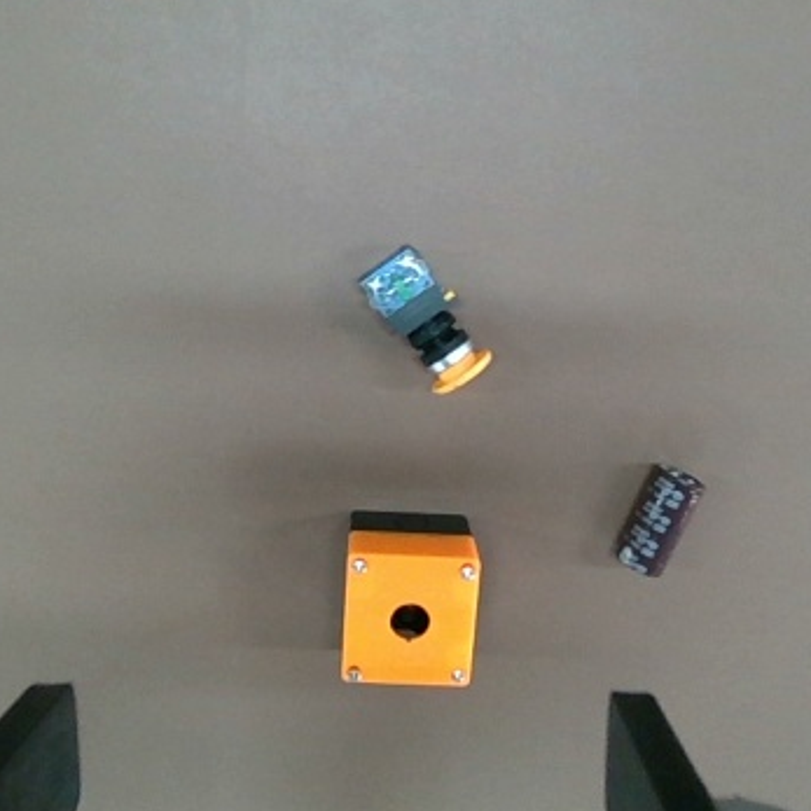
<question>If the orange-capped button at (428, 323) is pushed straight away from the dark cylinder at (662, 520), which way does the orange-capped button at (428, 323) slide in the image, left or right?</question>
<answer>left</answer>
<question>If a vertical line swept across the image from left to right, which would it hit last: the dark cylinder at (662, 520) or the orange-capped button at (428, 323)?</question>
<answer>the dark cylinder</answer>
